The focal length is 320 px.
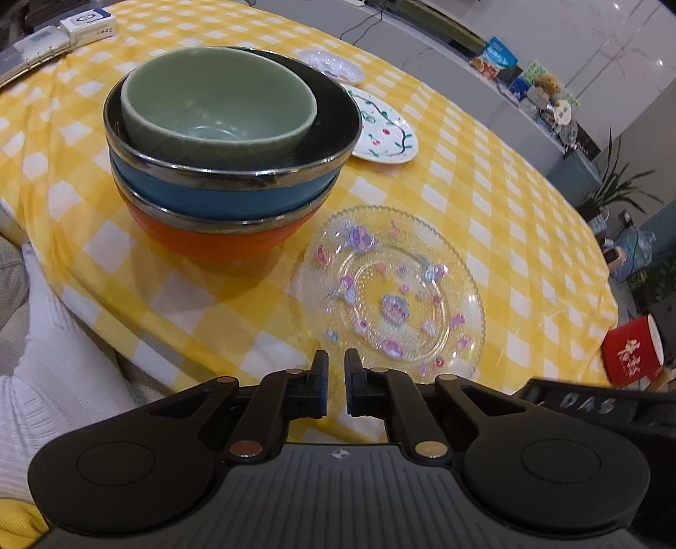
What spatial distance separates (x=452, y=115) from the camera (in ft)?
1.438

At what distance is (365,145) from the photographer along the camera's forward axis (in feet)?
0.914

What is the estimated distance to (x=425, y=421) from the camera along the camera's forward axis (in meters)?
0.070

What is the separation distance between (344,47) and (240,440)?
0.566 m

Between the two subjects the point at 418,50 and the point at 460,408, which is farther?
the point at 418,50

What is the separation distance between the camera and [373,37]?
1201mm

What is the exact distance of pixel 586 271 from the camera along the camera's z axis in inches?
15.71

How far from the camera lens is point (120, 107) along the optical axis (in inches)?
3.57

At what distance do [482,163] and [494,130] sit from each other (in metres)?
1.300

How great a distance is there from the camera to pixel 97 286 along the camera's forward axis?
5.50 inches

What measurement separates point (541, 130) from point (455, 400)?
173.8 centimetres

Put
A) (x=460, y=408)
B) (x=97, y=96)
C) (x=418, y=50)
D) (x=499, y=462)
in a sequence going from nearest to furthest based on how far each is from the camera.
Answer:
(x=499, y=462), (x=460, y=408), (x=97, y=96), (x=418, y=50)

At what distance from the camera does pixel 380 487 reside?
0.160 feet

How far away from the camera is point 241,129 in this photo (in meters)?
0.157

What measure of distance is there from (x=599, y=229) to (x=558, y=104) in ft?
2.974

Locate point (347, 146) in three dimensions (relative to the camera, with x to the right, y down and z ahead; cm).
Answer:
(0.4, -5.7, 12.4)

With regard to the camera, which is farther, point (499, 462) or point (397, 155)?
point (397, 155)

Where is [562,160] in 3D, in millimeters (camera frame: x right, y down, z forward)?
(1153, -628, 1242)

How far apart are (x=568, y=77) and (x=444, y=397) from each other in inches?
76.83

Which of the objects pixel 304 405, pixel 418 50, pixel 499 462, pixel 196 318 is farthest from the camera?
pixel 418 50

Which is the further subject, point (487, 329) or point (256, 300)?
point (487, 329)

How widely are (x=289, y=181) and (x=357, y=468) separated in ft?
0.304

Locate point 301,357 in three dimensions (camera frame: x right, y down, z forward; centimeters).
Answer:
(-2.1, 4.1, 16.9)
